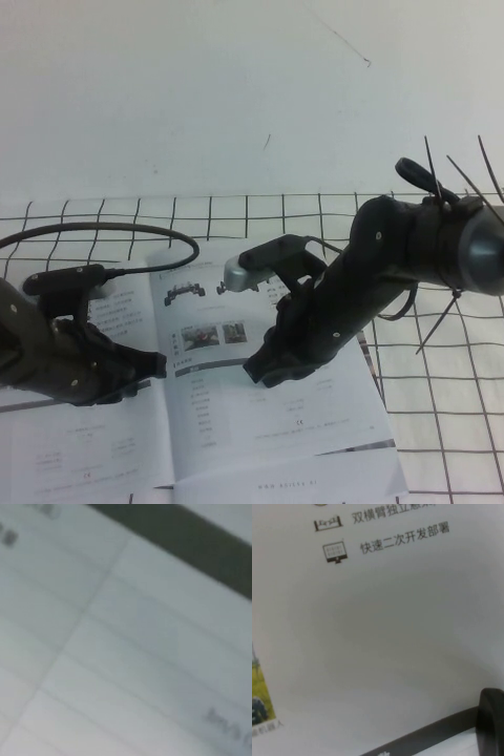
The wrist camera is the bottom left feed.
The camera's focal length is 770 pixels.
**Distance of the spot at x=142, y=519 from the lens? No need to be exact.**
13 centimeters

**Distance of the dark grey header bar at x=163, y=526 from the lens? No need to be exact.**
13 centimeters

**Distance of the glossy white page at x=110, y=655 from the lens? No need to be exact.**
14 centimeters

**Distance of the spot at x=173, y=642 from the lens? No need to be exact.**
13 centimeters

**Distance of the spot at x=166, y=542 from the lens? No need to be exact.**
13 centimeters

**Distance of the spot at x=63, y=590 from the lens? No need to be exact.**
14 centimeters

